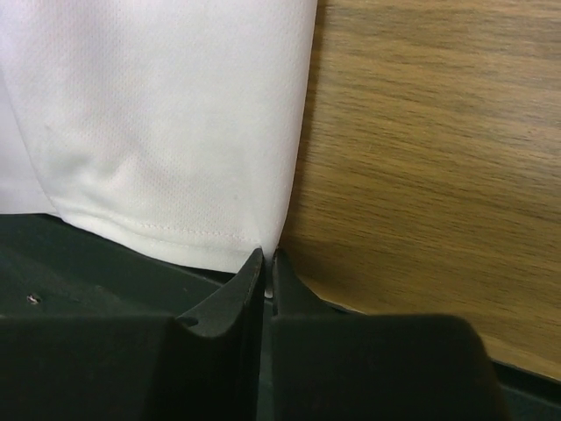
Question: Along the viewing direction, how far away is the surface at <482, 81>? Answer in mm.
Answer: 95 mm

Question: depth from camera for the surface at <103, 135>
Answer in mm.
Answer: 138 mm

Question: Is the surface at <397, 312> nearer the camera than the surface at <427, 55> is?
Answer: No

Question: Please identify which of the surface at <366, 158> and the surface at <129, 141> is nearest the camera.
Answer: The surface at <366, 158>

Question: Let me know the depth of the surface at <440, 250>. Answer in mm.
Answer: 124 mm

